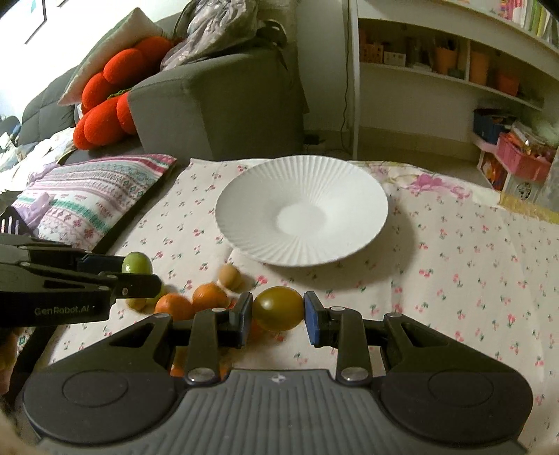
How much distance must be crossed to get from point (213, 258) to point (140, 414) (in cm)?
28.2

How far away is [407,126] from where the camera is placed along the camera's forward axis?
1.097 meters

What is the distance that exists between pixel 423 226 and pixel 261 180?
0.242 meters

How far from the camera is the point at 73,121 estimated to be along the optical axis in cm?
112.5

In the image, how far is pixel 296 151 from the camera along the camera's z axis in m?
1.067

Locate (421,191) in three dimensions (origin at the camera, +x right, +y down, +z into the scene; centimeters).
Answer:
(23.4, -7.6, 37.5)

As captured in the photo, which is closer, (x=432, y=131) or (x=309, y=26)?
(x=309, y=26)

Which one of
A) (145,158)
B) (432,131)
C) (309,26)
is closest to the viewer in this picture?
(145,158)

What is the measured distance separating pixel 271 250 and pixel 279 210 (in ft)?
0.309

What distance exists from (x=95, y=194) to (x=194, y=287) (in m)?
0.259

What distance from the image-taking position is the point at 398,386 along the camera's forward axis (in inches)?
1.90

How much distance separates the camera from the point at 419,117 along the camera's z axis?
3.428 feet

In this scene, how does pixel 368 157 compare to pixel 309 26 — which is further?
pixel 368 157

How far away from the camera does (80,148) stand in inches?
21.36

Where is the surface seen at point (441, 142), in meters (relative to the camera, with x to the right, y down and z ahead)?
(0.845, -0.493, 1.082)

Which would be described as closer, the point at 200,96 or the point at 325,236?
the point at 325,236

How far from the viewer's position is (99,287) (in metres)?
0.110

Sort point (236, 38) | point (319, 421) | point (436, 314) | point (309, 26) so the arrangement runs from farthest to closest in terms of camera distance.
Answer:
point (309, 26) → point (236, 38) → point (436, 314) → point (319, 421)

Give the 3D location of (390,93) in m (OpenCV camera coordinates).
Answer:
(0.530, -0.677, 1.007)

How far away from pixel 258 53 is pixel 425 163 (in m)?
0.927

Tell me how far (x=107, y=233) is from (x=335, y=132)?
1.107 m

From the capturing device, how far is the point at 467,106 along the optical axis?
2.978 feet

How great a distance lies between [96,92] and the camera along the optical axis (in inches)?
20.56
